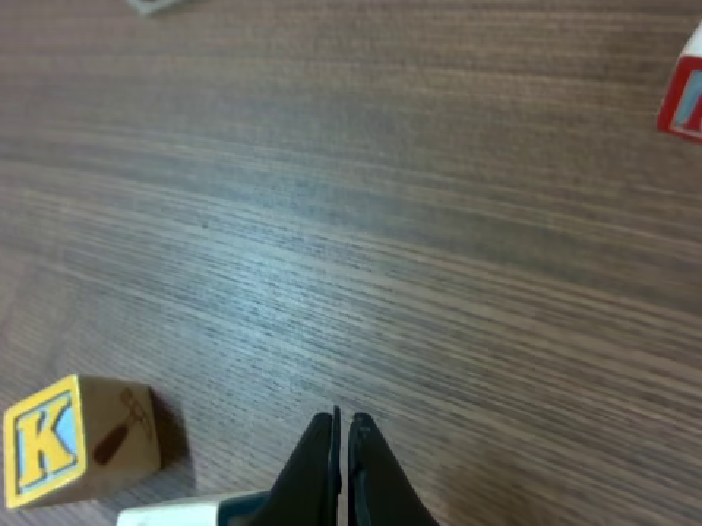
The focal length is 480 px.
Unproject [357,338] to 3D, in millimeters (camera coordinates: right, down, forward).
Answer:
(2, 23, 144)

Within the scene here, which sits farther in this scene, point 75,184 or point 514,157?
point 75,184

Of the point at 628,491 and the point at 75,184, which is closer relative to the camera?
the point at 628,491

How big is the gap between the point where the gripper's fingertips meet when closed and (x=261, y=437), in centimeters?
5.8

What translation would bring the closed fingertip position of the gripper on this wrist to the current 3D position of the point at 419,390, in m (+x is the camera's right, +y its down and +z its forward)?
(0.021, 0.001, 0.038)

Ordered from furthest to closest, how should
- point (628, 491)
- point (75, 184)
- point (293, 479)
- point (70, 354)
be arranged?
point (75, 184) > point (70, 354) > point (628, 491) > point (293, 479)

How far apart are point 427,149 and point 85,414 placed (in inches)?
5.17

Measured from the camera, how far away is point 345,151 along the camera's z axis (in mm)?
169

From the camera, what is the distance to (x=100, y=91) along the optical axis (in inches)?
9.15

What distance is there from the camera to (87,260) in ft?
0.638

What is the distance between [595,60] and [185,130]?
157mm

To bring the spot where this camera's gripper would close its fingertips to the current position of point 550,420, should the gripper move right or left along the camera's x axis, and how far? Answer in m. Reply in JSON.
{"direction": "right", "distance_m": 0.052}

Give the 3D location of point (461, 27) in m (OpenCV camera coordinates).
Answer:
(0.040, -0.085, 0.170)

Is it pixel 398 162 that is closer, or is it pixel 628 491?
pixel 628 491

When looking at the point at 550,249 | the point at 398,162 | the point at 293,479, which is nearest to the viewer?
the point at 293,479

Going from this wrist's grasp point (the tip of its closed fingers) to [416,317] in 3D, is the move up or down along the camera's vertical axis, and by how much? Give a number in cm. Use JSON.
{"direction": "up", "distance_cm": 1.8}

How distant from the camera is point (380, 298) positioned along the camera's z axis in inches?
5.74

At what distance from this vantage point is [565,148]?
0.142 metres

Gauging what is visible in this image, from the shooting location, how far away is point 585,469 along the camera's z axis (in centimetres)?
11.4

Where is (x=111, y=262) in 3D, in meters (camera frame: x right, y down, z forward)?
(-0.097, 0.000, 0.190)

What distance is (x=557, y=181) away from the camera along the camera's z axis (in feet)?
0.458

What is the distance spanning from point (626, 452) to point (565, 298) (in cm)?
3.9

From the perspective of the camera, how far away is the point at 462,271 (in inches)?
5.51

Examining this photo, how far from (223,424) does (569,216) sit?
0.122 meters

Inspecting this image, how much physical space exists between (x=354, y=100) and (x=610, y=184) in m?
0.091

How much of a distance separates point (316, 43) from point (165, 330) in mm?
128

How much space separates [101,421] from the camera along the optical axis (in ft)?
0.447
